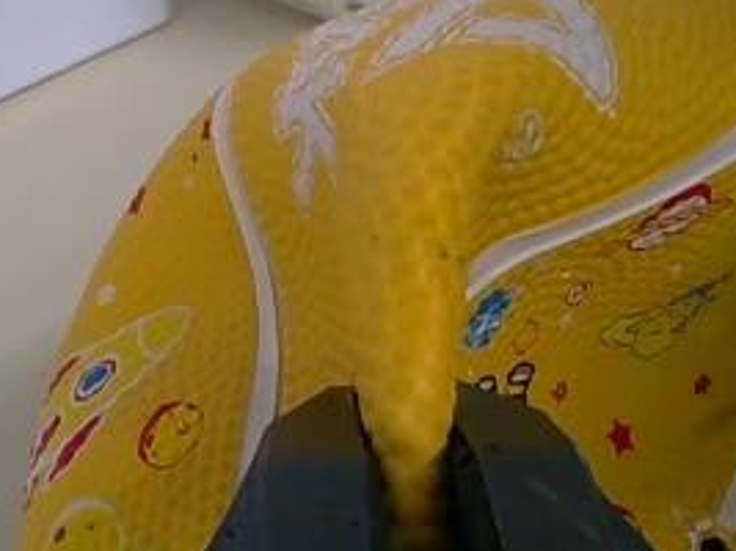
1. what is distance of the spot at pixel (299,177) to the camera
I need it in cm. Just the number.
11.4
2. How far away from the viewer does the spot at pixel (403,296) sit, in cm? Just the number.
8.5
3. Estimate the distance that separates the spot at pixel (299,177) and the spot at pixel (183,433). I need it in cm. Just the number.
3.1
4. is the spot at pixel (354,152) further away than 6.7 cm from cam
yes
